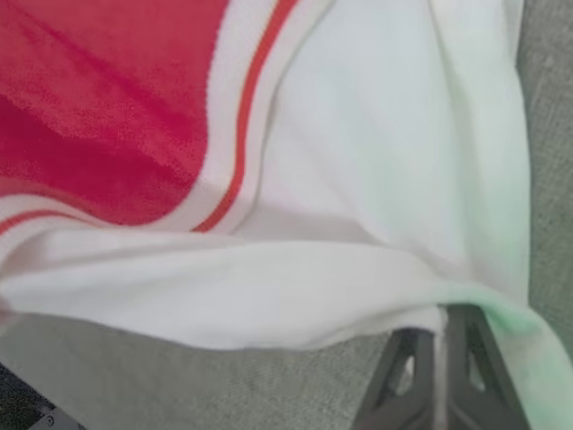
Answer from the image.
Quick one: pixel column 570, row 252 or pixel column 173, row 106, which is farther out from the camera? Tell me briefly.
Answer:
Pixel column 173, row 106.
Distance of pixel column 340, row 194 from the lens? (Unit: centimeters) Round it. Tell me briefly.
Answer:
The camera is 12 centimeters from pixel column 340, row 194.
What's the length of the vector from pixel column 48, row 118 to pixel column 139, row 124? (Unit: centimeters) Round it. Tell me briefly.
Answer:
Roughly 3 centimeters in a straight line.
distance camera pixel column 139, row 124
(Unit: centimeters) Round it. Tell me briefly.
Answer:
That's 15 centimeters.
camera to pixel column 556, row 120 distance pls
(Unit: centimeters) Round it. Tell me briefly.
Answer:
Approximately 11 centimeters.
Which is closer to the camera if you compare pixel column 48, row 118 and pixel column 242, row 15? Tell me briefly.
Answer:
Going with pixel column 242, row 15.
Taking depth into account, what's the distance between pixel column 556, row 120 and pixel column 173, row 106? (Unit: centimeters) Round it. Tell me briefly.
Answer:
approx 9 centimeters
